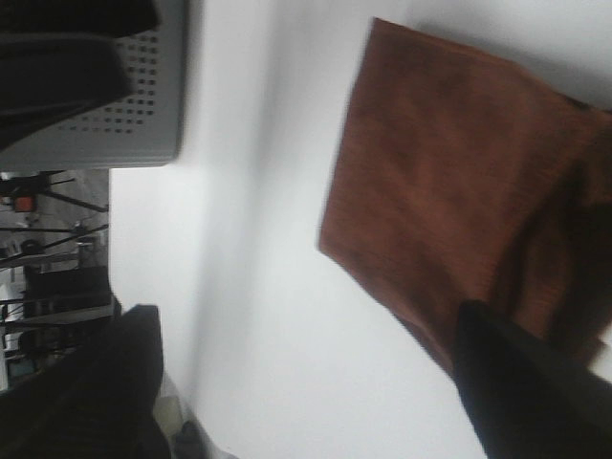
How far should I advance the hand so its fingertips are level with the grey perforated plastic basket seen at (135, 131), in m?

Close to 0.347m.

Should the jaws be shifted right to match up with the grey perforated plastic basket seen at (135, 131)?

Nope.

